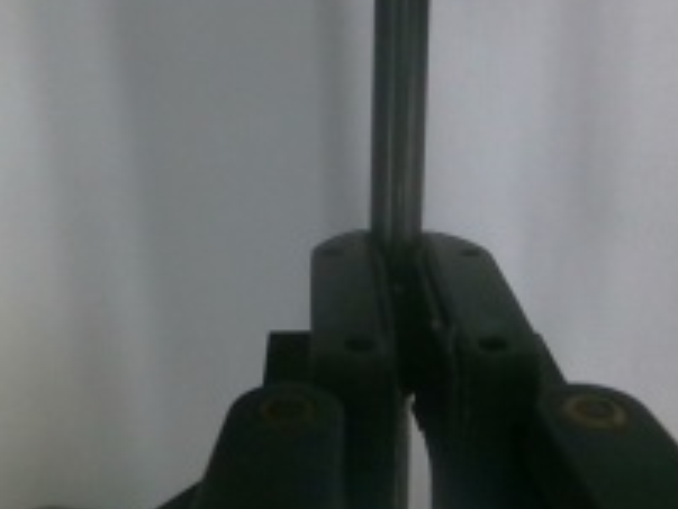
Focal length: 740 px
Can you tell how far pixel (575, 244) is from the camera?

15.3 centimeters

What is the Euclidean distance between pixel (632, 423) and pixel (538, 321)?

8.9 centimeters

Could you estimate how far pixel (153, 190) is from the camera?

16.1 centimeters

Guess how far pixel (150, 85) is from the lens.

15.9 centimeters

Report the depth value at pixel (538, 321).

15.5 centimeters

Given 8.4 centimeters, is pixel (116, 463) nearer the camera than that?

No

